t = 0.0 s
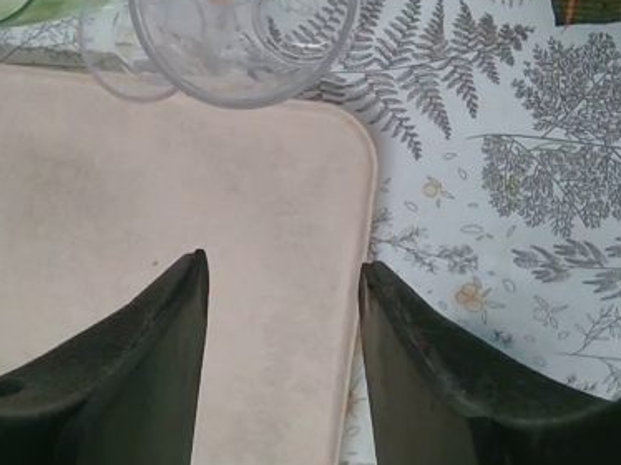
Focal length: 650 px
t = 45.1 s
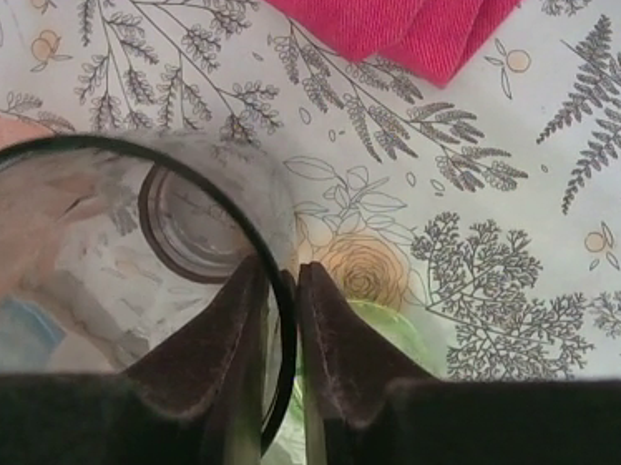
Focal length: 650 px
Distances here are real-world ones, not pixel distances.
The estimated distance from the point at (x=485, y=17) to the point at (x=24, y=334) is 181 mm.
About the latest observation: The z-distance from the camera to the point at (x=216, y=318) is 106 mm.
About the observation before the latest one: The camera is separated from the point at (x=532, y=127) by 349 mm.
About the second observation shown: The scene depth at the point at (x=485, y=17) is 229 mm.
